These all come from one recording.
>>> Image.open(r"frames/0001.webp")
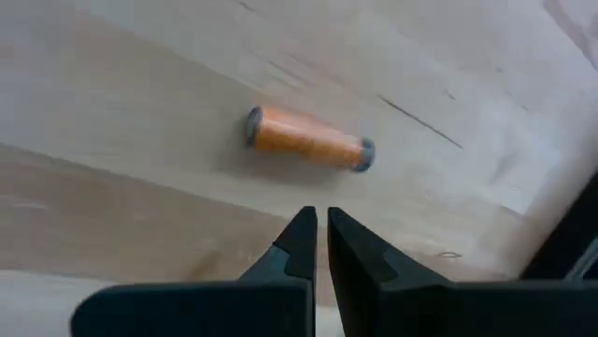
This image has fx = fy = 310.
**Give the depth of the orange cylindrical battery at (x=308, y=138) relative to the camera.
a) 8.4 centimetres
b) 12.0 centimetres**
b

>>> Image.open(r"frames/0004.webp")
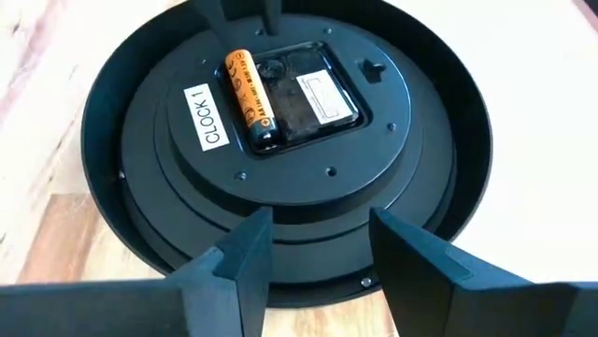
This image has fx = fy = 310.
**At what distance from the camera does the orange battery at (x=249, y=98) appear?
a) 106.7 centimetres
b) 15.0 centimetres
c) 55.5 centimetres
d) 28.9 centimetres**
b

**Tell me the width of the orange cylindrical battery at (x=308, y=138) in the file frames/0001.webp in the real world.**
1.6 centimetres.

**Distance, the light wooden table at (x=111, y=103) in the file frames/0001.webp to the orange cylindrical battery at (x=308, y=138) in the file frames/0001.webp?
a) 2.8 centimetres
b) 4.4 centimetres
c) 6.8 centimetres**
c

